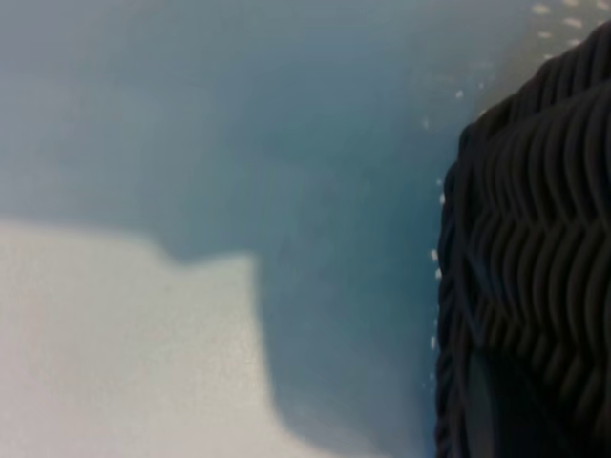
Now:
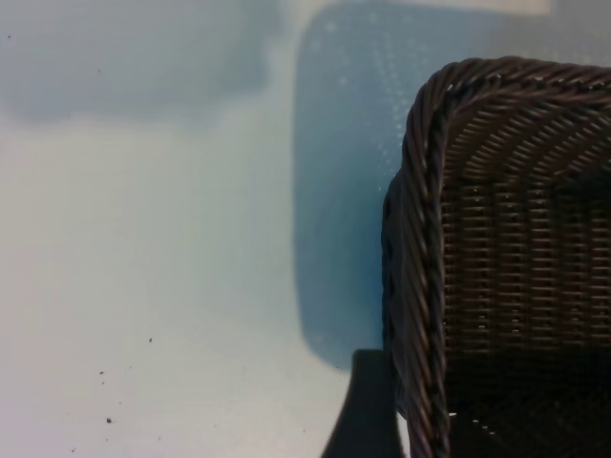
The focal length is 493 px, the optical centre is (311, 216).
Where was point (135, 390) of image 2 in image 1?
out of view
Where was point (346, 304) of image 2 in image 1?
[392, 336]
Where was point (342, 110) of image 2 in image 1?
out of view
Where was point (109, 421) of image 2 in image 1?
out of view
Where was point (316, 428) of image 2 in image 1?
out of view
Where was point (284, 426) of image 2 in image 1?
out of view
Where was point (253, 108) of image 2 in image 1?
out of view
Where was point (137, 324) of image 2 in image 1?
out of view
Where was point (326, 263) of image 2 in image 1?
[358, 265]
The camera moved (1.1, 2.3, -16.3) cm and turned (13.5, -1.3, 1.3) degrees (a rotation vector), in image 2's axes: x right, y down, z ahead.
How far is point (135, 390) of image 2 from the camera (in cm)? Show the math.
Match in image 1: out of view, so can't triangulate
Estimated depth ≈ 30.0 cm
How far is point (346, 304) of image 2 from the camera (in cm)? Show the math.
Match in image 1: (392, 336)
Lens distortion: small
With the camera's turn undone = (392, 336) rotated by (-13.5, 1.3, -1.3) degrees = (416, 468)
Shift in y = 468 − 304 = 164 px
Pixels from centre = 468 − 216 = 252 px
Depth = (focal length × move down − pixels from centre × move ahead) / shift = (493 × 2.3 − 252 × (-16.3)) / 164 = (1133.9 − (-4107.6)) / 164 = 5241.5 / 164 = 32.0 cm
